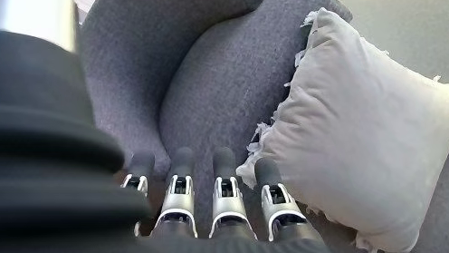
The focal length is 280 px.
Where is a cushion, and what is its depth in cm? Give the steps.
Location: (360, 138)
Edge pixels: (324, 211), (399, 64)
Size in the image = sqrt((399 - 324)^2 + (211 - 64)^2) = 165 px
Physical size: about 31.5 cm
Depth = focal length * physical size / size in the image = 280 * 31.5 / 165 = 53.5 cm
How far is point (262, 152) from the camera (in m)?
0.561
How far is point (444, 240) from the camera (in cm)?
53.2
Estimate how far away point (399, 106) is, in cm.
51.5
